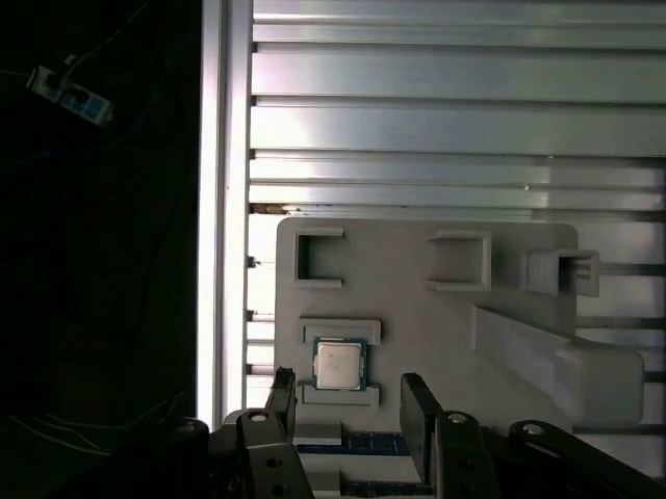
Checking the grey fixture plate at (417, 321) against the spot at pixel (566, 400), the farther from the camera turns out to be the grey fixture plate at (417, 321).
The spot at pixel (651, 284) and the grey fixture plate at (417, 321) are 18 centimetres apart.
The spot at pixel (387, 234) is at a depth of 30 centimetres.
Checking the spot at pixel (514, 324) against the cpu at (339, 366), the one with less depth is the spot at pixel (514, 324).
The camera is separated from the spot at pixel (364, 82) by 30 centimetres.
